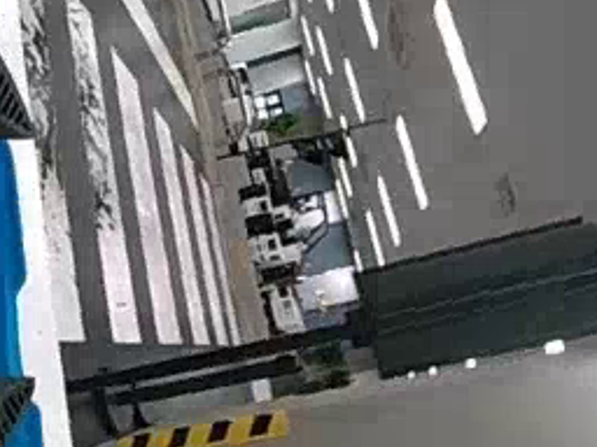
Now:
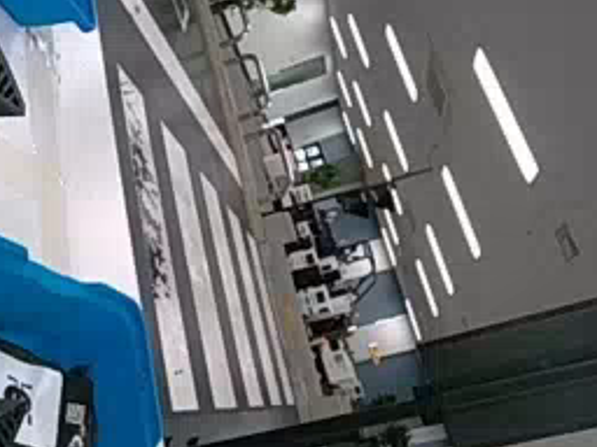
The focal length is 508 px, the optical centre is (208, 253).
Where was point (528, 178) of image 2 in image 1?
[476, 129]
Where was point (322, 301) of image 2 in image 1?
[274, 248]
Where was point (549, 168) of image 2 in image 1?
[494, 121]
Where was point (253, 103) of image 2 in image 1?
[213, 43]
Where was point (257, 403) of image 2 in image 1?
[203, 342]
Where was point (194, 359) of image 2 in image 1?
[138, 294]
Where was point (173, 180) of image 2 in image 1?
[123, 111]
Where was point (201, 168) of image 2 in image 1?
[155, 104]
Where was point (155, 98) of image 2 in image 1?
[105, 22]
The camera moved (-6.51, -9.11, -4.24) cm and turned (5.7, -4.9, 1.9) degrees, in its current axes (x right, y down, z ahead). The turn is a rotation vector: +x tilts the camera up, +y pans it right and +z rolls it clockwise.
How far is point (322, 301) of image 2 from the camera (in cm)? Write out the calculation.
Match in image 1: (274, 248)
Lens distortion: small
Without the rotation = (274, 248) rotated by (-5.7, 4.9, -1.9) degrees = (320, 296)
Shift in y = 296 − 301 = -5 px, too small to triangulate
Estimated depth ≈ 954.1 cm
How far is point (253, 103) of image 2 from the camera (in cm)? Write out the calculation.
Match in image 1: (213, 43)
Lens distortion: small
Without the rotation = (213, 43) rotated by (-5.7, 4.9, -1.9) degrees = (250, 99)
Shift in y = 99 − 103 = -4 px, too small to triangulate
Estimated depth ≈ 795.2 cm
